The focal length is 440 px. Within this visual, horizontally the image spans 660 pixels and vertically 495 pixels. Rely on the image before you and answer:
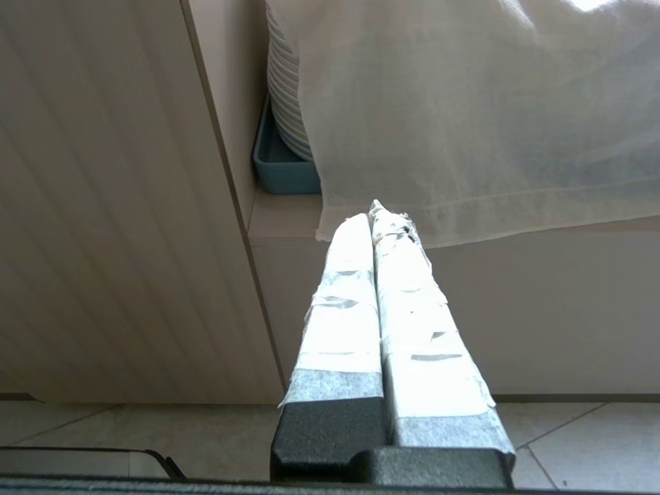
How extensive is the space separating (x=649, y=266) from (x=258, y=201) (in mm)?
418

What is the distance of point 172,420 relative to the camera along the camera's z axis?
73.4 centimetres

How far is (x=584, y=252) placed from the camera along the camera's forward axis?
0.443 m

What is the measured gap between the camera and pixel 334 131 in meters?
0.418

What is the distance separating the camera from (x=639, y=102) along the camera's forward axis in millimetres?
382

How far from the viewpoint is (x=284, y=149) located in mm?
502

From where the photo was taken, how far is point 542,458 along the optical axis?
25.92 inches

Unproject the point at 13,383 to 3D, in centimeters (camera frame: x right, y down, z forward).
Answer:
(-51.4, 22.1, 72.1)

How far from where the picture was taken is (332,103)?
0.399m

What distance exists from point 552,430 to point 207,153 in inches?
26.18

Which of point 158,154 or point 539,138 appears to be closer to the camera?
point 158,154

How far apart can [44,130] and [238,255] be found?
0.191 metres

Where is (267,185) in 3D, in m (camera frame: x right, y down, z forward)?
(-0.065, -0.066, 0.476)

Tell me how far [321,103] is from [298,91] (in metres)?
0.023

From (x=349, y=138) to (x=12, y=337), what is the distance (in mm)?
503

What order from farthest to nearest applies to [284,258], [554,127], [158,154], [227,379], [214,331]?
[227,379], [214,331], [284,258], [554,127], [158,154]

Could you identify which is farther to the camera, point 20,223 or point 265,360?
point 265,360

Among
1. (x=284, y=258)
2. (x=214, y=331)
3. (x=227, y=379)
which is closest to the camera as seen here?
(x=284, y=258)

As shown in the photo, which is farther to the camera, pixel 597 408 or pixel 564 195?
pixel 597 408

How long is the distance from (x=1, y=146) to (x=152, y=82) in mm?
150

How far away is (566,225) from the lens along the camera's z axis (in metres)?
0.425

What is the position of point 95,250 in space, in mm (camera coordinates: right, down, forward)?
(-233, 3, 443)

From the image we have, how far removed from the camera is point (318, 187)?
1.552 ft
